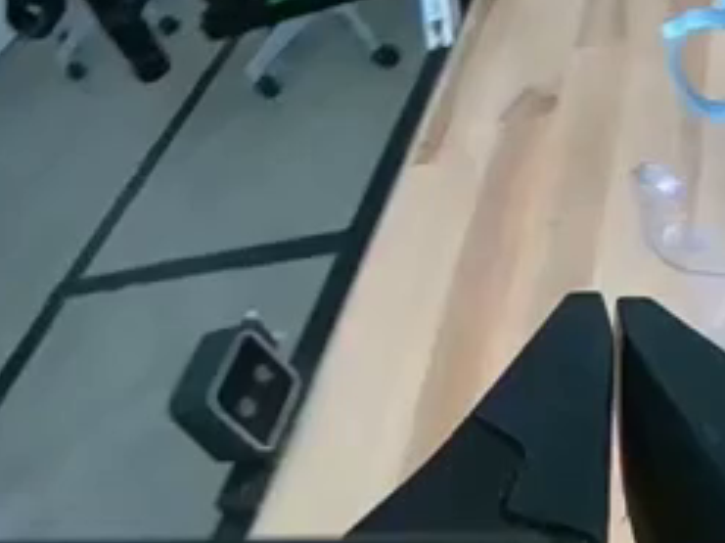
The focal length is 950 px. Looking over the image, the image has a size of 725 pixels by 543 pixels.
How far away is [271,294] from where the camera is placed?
2.101 m

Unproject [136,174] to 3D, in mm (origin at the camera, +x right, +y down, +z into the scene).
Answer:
(-614, -278, 2824)

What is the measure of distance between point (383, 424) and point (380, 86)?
2.113 metres

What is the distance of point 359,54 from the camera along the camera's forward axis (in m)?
2.655

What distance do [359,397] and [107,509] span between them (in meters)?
1.536

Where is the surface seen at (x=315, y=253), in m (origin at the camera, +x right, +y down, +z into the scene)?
(-0.092, -0.041, 2.120)

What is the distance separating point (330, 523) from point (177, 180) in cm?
232.7

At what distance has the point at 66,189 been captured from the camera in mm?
2989

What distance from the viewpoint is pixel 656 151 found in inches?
18.84

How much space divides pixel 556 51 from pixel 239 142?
6.926 ft

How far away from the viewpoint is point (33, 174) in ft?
10.388

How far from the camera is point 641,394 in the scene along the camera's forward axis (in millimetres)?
89

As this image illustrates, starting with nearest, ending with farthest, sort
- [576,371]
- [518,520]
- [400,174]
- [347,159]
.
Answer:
[518,520] → [576,371] → [400,174] → [347,159]

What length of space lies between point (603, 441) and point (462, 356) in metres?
0.383

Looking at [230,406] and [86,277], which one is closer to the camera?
[230,406]

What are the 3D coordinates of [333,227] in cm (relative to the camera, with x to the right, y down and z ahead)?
(-5.6, -10.0, 215.4)

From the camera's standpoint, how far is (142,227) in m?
2.586

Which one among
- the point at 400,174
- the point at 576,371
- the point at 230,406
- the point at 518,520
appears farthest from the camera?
the point at 400,174

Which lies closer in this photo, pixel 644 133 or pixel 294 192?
pixel 644 133

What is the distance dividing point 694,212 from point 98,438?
5.852 ft

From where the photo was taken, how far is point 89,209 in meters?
2.820

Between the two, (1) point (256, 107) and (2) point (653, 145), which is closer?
(2) point (653, 145)

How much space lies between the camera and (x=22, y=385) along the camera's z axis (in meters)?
2.353
